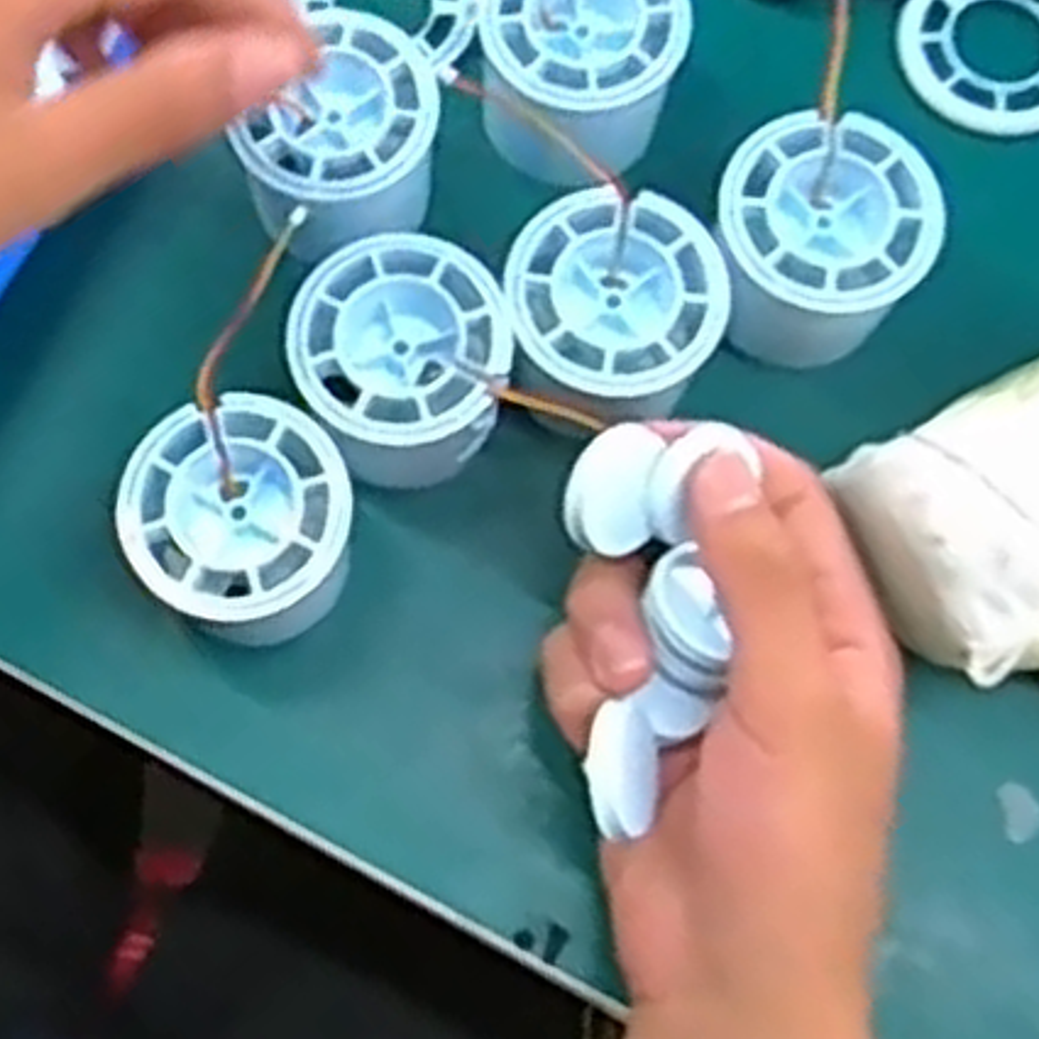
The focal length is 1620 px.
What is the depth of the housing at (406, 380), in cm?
42.9
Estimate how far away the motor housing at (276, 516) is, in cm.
42.0
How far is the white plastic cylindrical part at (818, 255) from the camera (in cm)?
43.8
